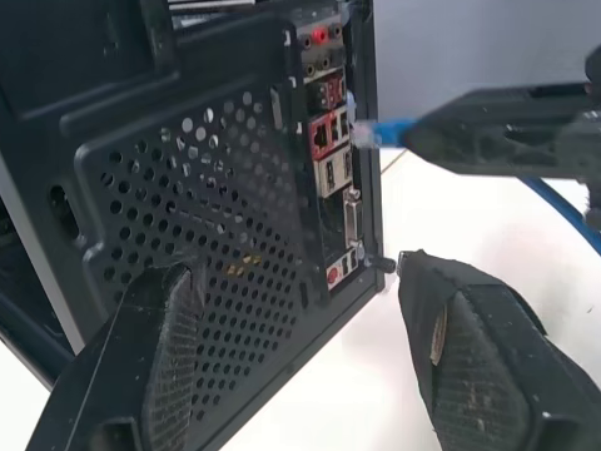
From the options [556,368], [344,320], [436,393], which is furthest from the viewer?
[344,320]

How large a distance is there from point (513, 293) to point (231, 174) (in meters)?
0.144

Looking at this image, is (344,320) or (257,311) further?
(344,320)

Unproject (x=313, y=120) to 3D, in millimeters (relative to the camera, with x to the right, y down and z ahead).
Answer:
(6, -50, 240)

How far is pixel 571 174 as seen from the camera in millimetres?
150

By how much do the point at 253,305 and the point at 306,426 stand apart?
0.228ft

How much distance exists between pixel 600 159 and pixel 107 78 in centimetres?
14.7

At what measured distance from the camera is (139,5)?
0.154 m

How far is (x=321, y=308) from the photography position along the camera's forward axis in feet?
0.929

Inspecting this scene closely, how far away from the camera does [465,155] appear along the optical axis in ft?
0.580

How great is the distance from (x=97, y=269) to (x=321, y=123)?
0.428 ft

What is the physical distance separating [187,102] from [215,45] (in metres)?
0.025

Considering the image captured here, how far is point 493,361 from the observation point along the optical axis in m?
0.068

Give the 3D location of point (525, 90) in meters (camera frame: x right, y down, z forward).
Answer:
(0.080, -0.048, 0.182)

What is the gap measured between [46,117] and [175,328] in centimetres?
9.6

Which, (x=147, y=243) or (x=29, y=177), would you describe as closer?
(x=29, y=177)

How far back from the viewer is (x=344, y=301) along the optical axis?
303 millimetres

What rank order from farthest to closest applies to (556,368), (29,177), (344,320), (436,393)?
1. (344,320)
2. (29,177)
3. (436,393)
4. (556,368)

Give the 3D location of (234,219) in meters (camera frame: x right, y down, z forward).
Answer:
(-0.029, -0.002, 0.212)

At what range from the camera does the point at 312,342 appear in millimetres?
285

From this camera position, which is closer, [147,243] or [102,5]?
[102,5]

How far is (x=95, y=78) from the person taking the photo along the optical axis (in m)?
0.149

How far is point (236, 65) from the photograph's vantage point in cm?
19.2
